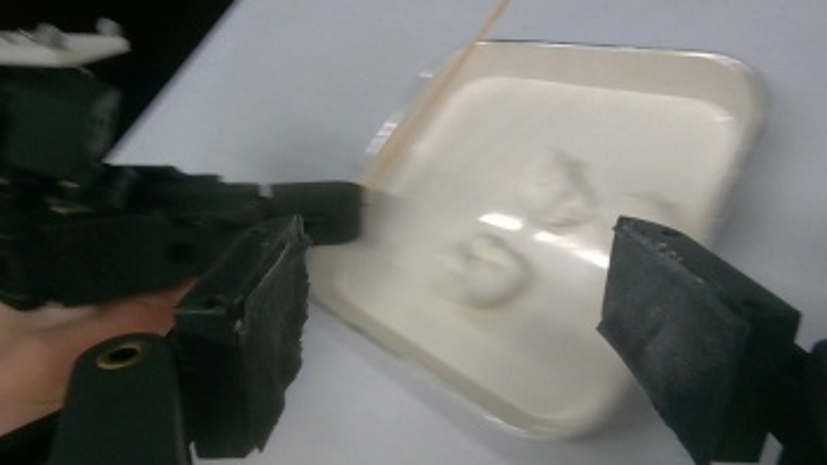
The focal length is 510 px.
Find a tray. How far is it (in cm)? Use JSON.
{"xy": [564, 407], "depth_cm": 16.2}
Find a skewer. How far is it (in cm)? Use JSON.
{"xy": [461, 57], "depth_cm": 25.6}
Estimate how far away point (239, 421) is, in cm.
7.2
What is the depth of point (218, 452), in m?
0.073
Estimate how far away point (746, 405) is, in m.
0.069
